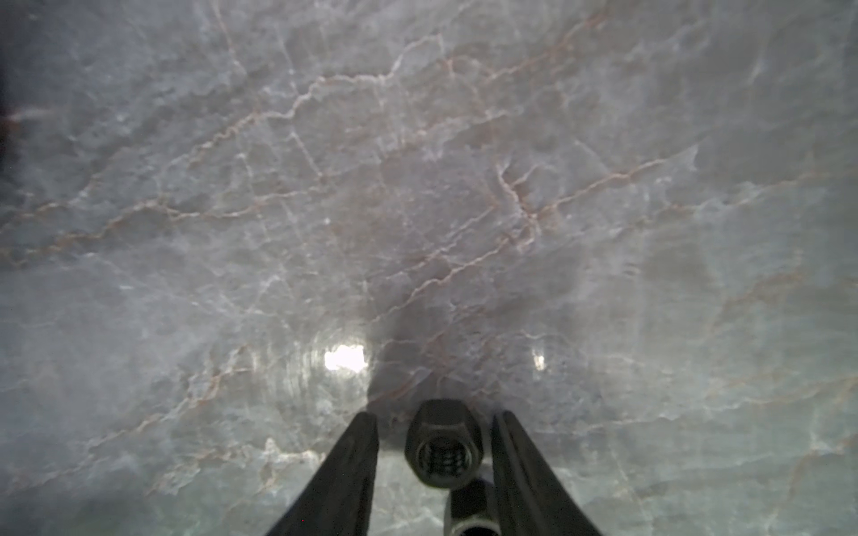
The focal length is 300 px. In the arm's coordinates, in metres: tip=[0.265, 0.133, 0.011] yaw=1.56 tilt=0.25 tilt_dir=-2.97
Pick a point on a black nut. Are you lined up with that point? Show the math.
Black nut: at (445, 434)
Where the gripper would land: (431, 433)
Gap right in the picture ≈ 0.005 m
Gap up in the picture ≈ 0.009 m
Picture right, in the arm's axes = (cos(yaw), sin(yaw)) = (cos(1.56), sin(1.56)) = (0.011, 1.000)
Picture up, in the arm's axes = (-sin(yaw), cos(yaw)) = (-1.000, 0.011)
Move = gap right × picture right + gap up × picture up = 0.005 × (0.011, 1.000) + 0.009 × (-1.000, 0.011) = (-0.009, 0.005) m
Target = tip + move = (0.265, 0.133) + (-0.009, 0.005) = (0.256, 0.138) m
Distance to move = √((-0.009)² + 0.005²) = 0.010 m
Lined up (within 0.02 m)? 0.010 < 0.02, so yes
